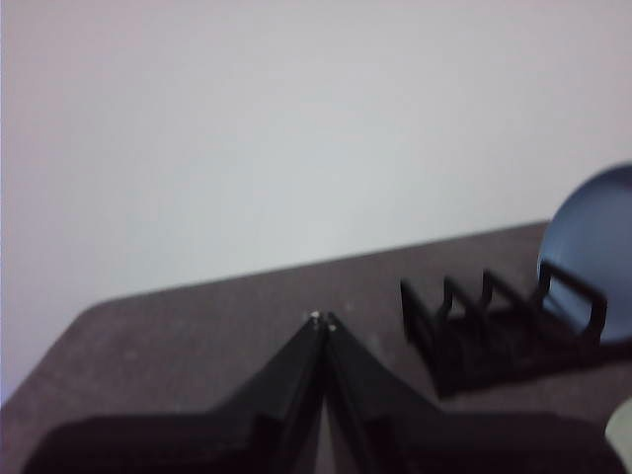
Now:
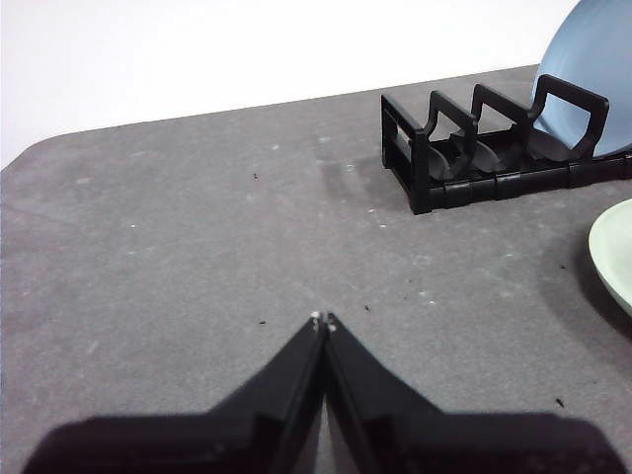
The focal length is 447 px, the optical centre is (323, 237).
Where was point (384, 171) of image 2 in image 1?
[407, 346]
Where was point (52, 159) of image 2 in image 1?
[102, 328]
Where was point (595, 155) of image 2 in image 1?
[602, 342]
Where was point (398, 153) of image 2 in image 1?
[419, 336]
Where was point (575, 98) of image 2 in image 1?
[576, 287]
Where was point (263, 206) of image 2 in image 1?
hidden
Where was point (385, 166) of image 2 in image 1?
[408, 341]
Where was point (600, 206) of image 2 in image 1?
[613, 395]
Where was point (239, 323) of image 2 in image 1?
out of view
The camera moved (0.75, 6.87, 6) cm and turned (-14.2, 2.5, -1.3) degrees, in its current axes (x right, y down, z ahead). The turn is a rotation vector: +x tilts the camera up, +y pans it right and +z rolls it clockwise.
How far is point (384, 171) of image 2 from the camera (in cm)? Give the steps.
In image 1: (407, 346)
Lens distortion: small
Without the rotation = (407, 346) rotated by (14.2, -2.5, 1.3) degrees = (384, 234)
Shift in y = 234 - 171 = 63 px
Pixels from centre = 234 - 237 = -3 px
Depth = (focal length · move down - pixels from centre · move ahead) / shift = (447 · 6.87 - (-3) · 6) / 63 = (3070.89 - (-18)) / 63 = 3088.89 / 63 = 49.0 cm
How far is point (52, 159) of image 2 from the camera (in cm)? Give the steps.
In image 1: (102, 328)
Lens distortion: small
Without the rotation = (102, 328) rotated by (14.2, -2.5, 1.3) degrees = (81, 211)
Shift in y = 211 - 159 = 52 px
Pixels from centre = 211 - 237 = -26 px
Depth = (focal length · move down - pixels from centre · move ahead) / shift = (447 · 6.87 - (-26) · 6) / 52 = (3070.89 - (-156)) / 52 = 3226.89 / 52 = 62.1 cm
